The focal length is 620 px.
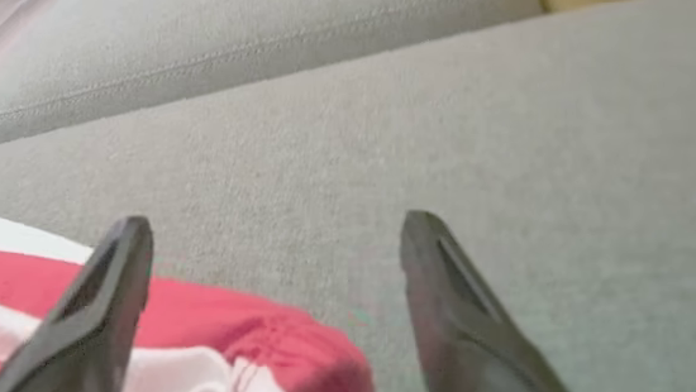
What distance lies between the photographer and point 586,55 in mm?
293

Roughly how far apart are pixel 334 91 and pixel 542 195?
14.1 centimetres

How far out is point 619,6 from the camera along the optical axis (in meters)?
0.338

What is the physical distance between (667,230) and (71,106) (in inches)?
19.71

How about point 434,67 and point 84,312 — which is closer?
point 84,312

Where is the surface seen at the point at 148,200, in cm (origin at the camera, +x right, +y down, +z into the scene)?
(-9.1, 0.2, 27.6)

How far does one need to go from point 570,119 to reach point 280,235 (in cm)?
12.0

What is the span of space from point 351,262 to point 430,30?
33.5 centimetres

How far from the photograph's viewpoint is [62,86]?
1.809 ft

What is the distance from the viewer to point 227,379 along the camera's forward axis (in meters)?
0.127

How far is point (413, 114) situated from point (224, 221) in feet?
0.319

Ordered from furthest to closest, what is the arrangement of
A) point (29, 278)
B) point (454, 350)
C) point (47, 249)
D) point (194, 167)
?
point (194, 167) > point (47, 249) > point (29, 278) > point (454, 350)

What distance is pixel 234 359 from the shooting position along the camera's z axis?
12.9cm

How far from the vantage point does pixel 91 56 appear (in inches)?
22.03

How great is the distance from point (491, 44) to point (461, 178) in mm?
120

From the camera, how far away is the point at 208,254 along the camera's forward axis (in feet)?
0.763

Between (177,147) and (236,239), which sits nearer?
(236,239)

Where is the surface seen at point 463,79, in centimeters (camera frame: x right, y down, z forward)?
(5.3, -5.5, 30.0)

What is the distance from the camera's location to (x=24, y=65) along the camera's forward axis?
58.8cm

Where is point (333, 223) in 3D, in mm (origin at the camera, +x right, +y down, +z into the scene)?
(-6, 10, 230)

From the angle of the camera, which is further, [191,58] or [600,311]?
[191,58]

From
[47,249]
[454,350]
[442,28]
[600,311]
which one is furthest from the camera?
[442,28]

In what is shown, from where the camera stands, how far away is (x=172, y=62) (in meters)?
0.531
